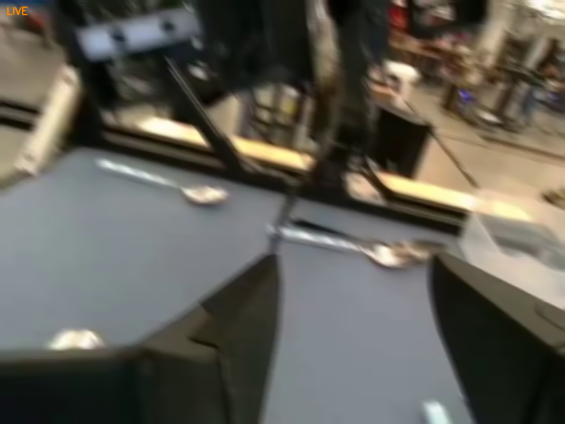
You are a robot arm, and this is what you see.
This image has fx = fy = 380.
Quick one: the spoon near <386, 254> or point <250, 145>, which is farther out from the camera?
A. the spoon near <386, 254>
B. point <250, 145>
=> B
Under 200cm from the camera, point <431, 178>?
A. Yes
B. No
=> B
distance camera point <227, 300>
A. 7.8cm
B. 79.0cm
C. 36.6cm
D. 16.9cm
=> A
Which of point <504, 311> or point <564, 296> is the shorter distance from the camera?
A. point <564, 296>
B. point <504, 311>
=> B
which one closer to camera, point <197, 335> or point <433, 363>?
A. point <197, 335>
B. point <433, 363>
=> A
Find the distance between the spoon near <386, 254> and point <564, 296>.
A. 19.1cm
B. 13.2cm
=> A
